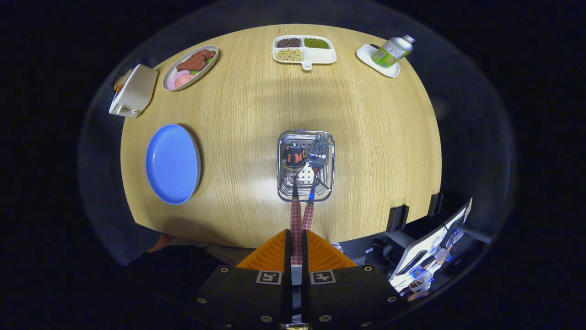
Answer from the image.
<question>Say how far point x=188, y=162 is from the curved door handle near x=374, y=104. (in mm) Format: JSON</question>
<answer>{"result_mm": null}</answer>
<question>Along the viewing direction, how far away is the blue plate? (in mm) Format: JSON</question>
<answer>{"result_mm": 270}</answer>
